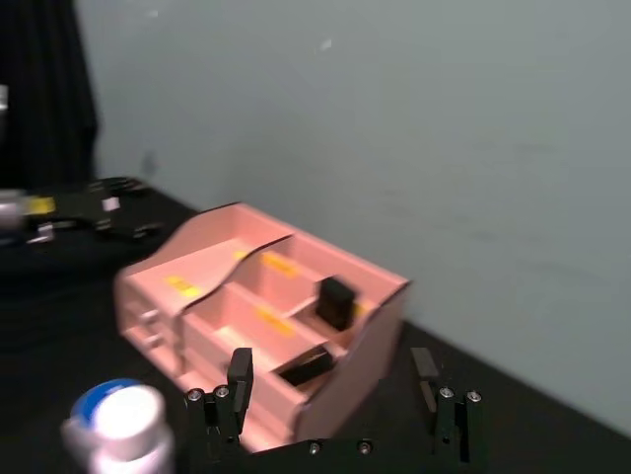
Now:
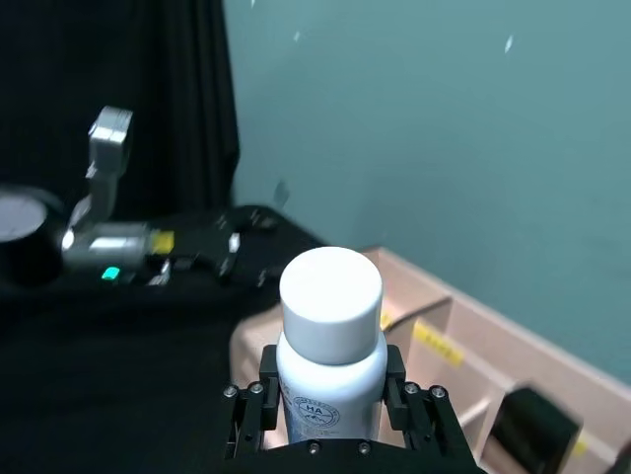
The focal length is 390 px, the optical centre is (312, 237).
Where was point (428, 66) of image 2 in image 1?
[271, 55]
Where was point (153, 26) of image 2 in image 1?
out of view
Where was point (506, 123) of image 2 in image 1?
[329, 104]
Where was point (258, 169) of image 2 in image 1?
[122, 142]
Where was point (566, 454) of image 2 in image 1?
[350, 310]
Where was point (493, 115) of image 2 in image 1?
[320, 97]
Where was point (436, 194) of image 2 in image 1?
[283, 160]
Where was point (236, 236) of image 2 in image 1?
[113, 199]
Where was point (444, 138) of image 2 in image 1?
[286, 115]
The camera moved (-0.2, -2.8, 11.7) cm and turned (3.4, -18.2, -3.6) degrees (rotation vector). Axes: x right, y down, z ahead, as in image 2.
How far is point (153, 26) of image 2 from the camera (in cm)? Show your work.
Same point in image 1: out of view, so can't triangulate
Estimated depth ≈ 90.4 cm
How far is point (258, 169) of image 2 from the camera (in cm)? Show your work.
Same point in image 1: (122, 142)
Lens distortion: small
Without the rotation = (122, 142) rotated by (-3.4, 18.2, 3.6) degrees = (265, 167)
Shift in x = 265 − 258 = 7 px, too small to triangulate
Estimated depth ≈ 98.2 cm
